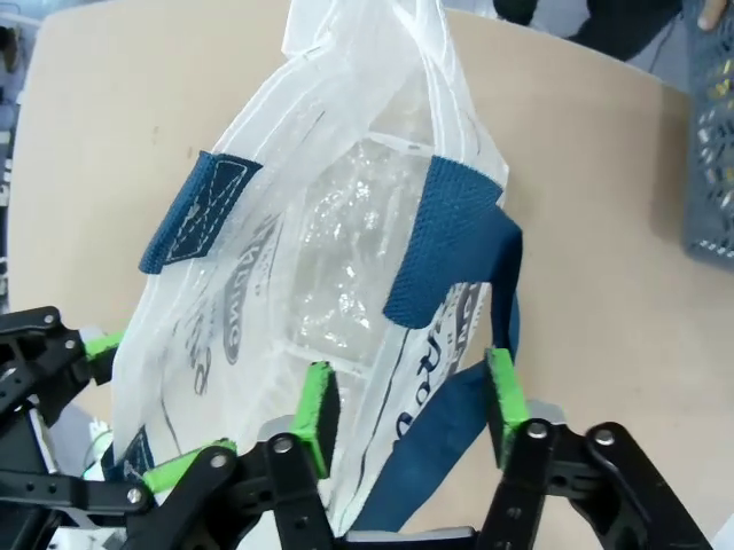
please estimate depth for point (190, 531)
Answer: 8 cm
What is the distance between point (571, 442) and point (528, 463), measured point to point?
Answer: 2 cm
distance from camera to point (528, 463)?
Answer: 9 cm
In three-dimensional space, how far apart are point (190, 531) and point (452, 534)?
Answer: 6 cm
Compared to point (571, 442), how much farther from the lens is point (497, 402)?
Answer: 2 cm
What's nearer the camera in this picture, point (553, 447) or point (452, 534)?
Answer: point (452, 534)
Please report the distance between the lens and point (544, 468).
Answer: 9 cm
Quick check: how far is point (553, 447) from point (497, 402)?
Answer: 3 cm
